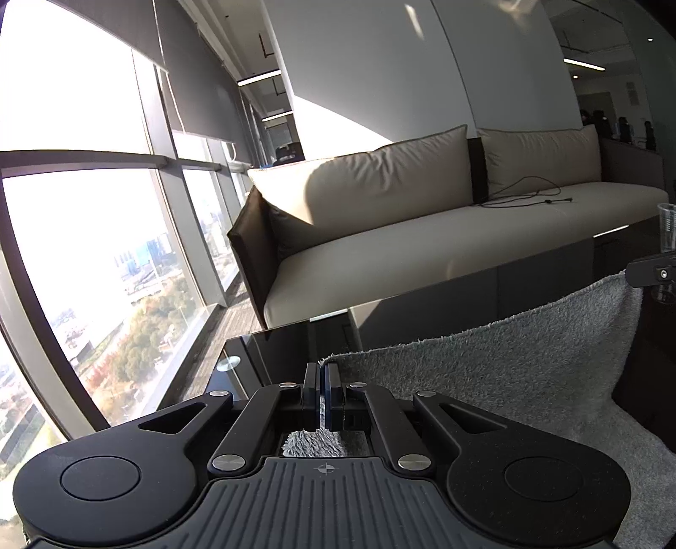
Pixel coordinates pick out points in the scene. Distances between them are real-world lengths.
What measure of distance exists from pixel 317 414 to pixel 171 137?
7.389ft

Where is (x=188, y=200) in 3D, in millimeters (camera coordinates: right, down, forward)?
(-900, -640, 1930)

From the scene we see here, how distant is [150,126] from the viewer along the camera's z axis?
5.559ft

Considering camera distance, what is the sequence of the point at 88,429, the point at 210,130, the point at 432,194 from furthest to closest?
1. the point at 210,130
2. the point at 432,194
3. the point at 88,429

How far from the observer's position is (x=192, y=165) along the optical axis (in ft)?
7.65

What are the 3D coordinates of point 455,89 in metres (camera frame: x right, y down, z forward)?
(0.713, -1.095, 1.306)

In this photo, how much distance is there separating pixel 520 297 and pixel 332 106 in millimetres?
1353

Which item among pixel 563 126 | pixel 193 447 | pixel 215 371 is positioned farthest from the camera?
pixel 563 126

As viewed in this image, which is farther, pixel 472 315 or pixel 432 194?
pixel 432 194

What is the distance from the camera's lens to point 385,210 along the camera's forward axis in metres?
1.20

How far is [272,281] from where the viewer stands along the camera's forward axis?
0.98 metres

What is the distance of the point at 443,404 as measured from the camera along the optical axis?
8.9cm

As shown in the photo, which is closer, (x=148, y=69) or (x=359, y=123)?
(x=359, y=123)

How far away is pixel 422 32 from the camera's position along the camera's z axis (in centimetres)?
118.2

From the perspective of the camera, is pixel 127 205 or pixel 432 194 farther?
pixel 127 205

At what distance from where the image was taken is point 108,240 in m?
1.24

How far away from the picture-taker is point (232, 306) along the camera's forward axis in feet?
7.23

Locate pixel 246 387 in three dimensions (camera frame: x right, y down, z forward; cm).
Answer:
(-9.6, 11.8, 38.1)

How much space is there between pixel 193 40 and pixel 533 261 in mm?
3782

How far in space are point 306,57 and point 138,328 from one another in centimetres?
157.3

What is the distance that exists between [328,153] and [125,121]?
1269mm

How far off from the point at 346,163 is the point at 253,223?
0.50 m

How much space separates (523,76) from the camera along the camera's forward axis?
1247 millimetres
